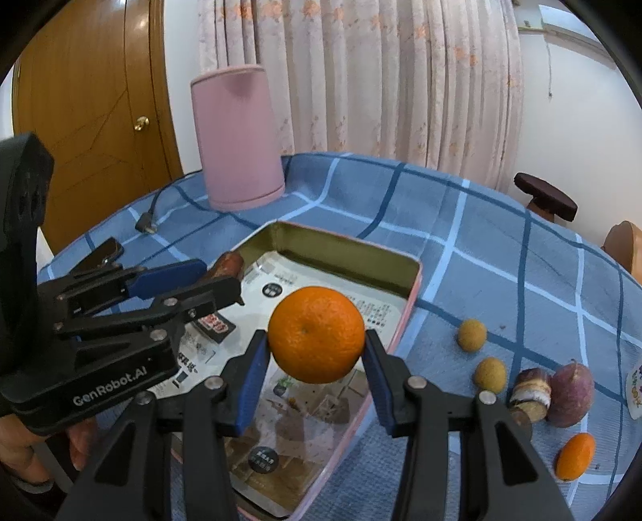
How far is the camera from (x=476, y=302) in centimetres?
19.8

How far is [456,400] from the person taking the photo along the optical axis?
6.7 cm

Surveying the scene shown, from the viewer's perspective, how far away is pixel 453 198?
0.285 metres

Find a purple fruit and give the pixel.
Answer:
[570,395]

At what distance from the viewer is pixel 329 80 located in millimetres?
816

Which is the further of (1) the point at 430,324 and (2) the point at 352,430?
(1) the point at 430,324

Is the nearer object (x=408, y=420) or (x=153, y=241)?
(x=408, y=420)

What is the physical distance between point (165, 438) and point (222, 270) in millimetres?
103

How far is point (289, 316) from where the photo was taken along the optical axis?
0.345ft

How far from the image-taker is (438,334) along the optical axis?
178 millimetres

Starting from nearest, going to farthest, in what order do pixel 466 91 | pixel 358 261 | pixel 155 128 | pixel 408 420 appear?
pixel 408 420 < pixel 358 261 < pixel 155 128 < pixel 466 91

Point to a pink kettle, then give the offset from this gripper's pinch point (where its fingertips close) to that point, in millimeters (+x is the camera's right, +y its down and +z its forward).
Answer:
(237,140), offset (-110, -227, 172)

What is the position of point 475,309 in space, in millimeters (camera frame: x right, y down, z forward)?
(151, 33, 192)

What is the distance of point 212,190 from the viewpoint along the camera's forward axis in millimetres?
357

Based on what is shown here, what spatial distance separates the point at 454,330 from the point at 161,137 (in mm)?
1133

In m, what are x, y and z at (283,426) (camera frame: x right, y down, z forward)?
(-0.019, 0.095, 0.132)

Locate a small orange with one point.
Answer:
[576, 457]

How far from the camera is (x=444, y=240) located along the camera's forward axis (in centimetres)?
26.6

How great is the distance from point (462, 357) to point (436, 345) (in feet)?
0.080

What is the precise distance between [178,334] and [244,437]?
0.277 ft
